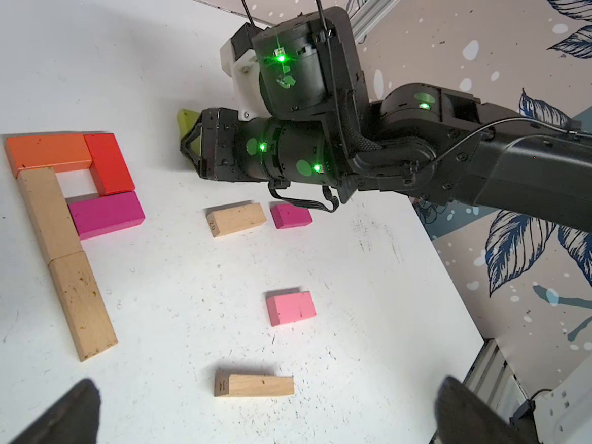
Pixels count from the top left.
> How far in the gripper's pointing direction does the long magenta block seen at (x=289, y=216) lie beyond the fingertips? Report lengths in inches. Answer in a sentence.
Depth-wise, along the approach, the long magenta block seen at (x=289, y=216) lies in front of the fingers by 13.2 inches.
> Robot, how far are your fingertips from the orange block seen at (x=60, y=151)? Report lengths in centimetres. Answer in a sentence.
The orange block seen at (x=60, y=151) is located 28.8 centimetres from the end effector's fingertips.
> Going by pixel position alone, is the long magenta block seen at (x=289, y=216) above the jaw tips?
Yes.
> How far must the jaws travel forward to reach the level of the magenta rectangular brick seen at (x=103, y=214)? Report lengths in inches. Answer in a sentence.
The approach depth from the fingertips to the magenta rectangular brick seen at (x=103, y=214) is about 7.9 inches.
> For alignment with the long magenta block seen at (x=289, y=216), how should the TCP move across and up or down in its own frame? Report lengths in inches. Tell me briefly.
You'd move 1.3 inches right and 5.4 inches down.
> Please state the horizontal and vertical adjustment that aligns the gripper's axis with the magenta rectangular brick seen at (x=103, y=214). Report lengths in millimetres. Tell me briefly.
It's 143 millimetres left and 60 millimetres down.
